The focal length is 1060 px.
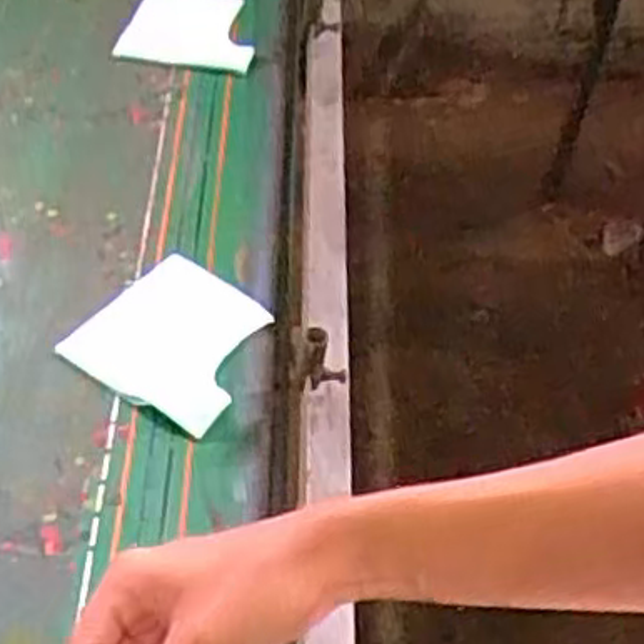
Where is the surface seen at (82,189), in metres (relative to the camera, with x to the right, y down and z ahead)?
(-0.238, -0.132, 1.040)

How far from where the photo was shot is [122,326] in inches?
35.56

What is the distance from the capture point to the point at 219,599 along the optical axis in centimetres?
48.5

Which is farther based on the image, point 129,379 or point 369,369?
point 369,369

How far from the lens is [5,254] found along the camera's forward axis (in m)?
0.960

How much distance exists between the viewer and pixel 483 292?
92.74 inches

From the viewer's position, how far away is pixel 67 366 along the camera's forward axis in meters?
0.865

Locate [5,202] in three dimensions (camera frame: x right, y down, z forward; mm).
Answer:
(-308, -117, 1008)

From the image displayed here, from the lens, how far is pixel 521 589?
510mm

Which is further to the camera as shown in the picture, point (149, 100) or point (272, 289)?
point (149, 100)

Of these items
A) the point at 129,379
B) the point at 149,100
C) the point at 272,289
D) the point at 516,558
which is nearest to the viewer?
the point at 516,558

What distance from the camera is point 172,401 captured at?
0.852m

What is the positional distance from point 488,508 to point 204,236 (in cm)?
57.2

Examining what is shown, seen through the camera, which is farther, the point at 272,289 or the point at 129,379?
the point at 272,289

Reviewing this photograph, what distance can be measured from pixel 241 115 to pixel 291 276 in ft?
0.700

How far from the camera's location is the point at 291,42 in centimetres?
120.9

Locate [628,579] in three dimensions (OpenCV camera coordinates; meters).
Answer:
(0.136, 0.117, 0.502)

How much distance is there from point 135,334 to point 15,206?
8.60 inches

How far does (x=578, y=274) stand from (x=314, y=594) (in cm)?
200.9

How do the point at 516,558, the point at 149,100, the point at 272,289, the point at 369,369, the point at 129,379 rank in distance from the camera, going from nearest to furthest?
the point at 516,558 < the point at 129,379 < the point at 272,289 < the point at 149,100 < the point at 369,369

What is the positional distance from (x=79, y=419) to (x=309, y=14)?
58.3 centimetres

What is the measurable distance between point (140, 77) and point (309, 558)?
2.662 feet

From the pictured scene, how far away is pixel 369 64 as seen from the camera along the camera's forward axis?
2.640 meters
